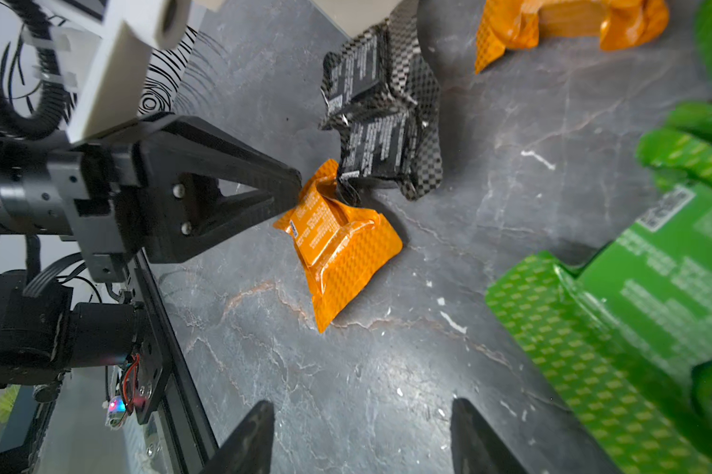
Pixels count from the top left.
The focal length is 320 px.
The sideways direction that takes the gripper away from the orange packet near x=345, y=238 is right.
In terms of distance from the viewer, the orange packet near x=345, y=238 is, compared with the green packet near x=639, y=329, farther.
To reach the orange packet near x=345, y=238, the green packet near x=639, y=329 would have to move horizontally in the image, toward the left.
best vertical move in the frame to get closer to the green packet near x=639, y=329: up
The way the green packet near x=639, y=329 must go, vertically in the frame, to land at the orange packet near x=345, y=238 is up.
